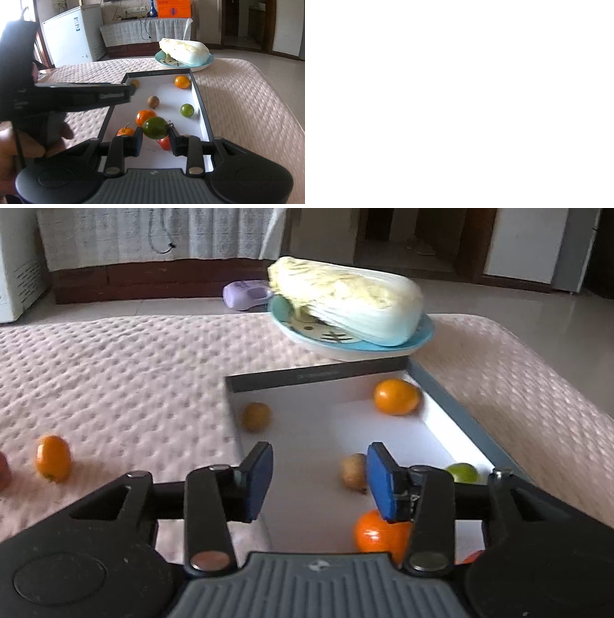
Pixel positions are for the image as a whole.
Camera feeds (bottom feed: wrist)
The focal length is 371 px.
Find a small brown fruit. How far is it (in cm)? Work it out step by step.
Pixel: (256, 416)
Edge pixels: (255, 402), (255, 432)
Span in the image = 432 − 402 = 30 px
Physical span ≈ 2.5 cm
Distance from the camera = focal length × physical span ÷ span in the image = 371 × 2.5 ÷ 30 = 30.9 cm
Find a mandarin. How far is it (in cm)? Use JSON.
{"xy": [378, 536], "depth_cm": 18.4}
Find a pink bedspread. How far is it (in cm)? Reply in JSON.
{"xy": [123, 381], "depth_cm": 33.3}
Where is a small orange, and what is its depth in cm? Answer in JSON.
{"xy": [54, 457], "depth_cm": 20.9}
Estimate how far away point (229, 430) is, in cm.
29.5
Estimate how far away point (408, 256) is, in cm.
290.5
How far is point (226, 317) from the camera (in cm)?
47.3
